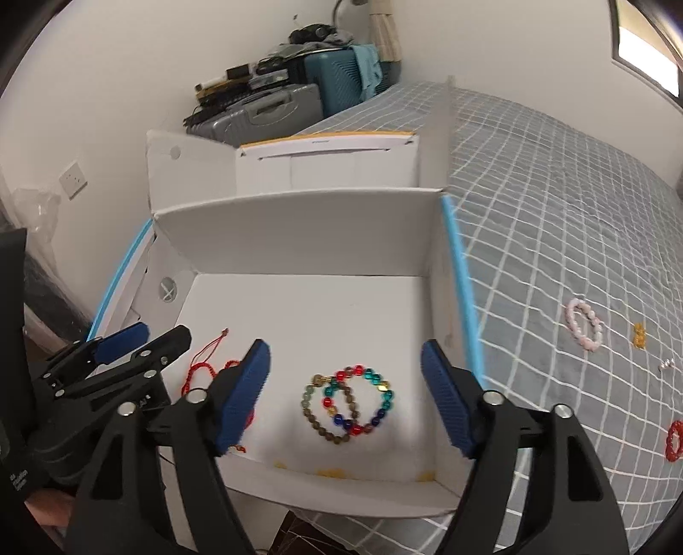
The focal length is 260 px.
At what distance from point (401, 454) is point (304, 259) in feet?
0.750

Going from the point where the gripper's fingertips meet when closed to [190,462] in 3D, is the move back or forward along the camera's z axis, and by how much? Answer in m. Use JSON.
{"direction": "back", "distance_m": 0.085}

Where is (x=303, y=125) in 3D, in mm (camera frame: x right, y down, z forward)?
(-157, -527, 791)

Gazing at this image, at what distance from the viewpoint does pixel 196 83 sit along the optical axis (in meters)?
0.605

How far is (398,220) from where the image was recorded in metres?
0.240

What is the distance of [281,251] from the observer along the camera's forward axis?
292mm

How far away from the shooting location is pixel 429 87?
88.0 cm

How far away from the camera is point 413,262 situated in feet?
0.931

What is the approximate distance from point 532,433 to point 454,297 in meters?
0.114

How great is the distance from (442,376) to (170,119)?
3.293 ft

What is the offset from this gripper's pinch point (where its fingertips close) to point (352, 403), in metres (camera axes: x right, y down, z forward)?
(0.003, 0.078, 0.094)

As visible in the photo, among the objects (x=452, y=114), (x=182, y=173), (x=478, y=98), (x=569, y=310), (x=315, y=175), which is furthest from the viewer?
(x=478, y=98)

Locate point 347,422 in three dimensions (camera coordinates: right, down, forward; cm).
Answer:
(-0.1, 12.9, 21.1)

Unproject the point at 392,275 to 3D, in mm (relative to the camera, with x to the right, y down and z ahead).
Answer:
(51, -4, 306)

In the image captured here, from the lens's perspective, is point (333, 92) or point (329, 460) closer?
point (329, 460)

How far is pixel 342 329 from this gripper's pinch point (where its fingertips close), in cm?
14.4

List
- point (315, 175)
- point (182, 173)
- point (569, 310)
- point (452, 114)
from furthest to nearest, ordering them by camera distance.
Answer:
point (315, 175)
point (182, 173)
point (569, 310)
point (452, 114)

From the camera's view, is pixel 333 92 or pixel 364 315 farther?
pixel 333 92

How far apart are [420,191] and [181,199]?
1.022ft

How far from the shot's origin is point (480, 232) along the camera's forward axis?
0.354m

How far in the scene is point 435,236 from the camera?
0.800 ft

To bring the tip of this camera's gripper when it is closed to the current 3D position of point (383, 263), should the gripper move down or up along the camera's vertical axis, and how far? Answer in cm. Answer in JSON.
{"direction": "up", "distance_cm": 5.3}

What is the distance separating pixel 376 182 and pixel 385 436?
37.9cm

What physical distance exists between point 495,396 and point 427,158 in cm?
33.3

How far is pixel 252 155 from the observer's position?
0.437m

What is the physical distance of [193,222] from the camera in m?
0.263

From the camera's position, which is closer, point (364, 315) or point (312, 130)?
point (364, 315)
